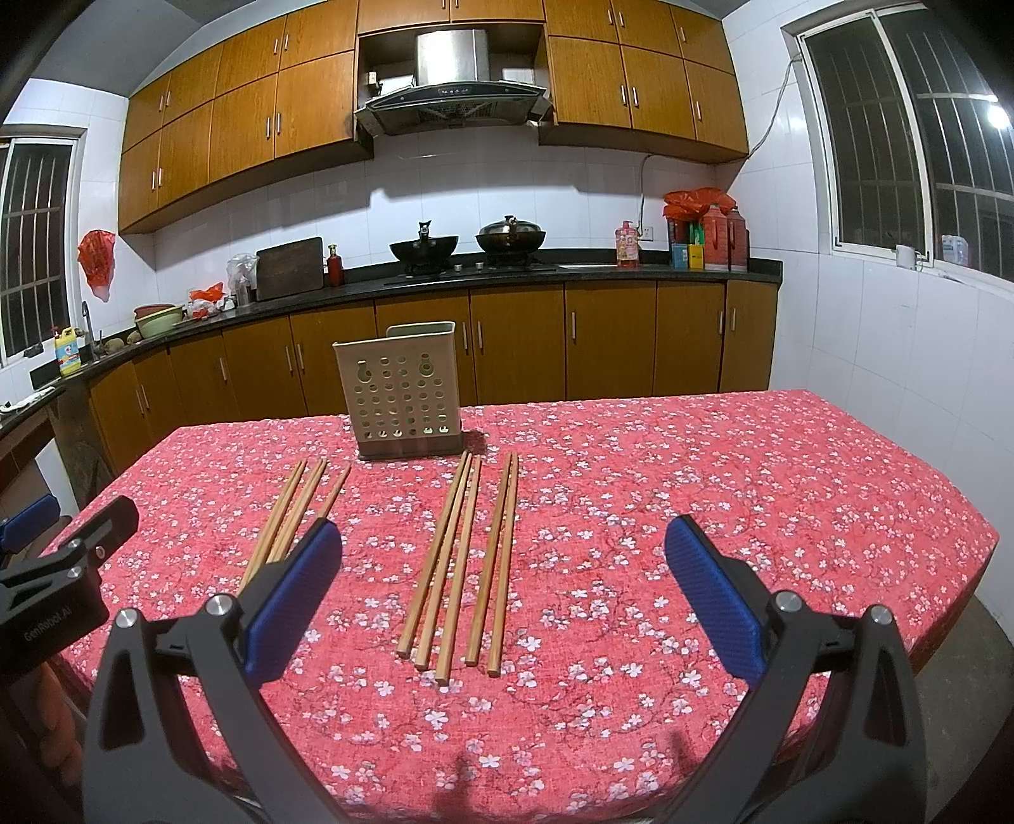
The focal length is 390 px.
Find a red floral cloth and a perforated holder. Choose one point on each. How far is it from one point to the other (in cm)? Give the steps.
Red floral cloth: pixel (614, 696), depth: about 17.3 cm
Perforated holder: pixel (399, 381), depth: about 41.4 cm
Difference across the image: about 26.5 cm
Depth difference = 41.4 - 17.3 = 24.1 cm
Total distance = sqrt(difference across the image^2 + depth difference^2) = sqrt(26.5^2 + 24.1^2) = 35.8 cm
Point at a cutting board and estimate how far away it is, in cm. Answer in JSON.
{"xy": [290, 267], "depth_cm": 179.1}
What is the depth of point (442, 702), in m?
0.176
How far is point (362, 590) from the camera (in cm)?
25.8
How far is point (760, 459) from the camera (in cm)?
39.0
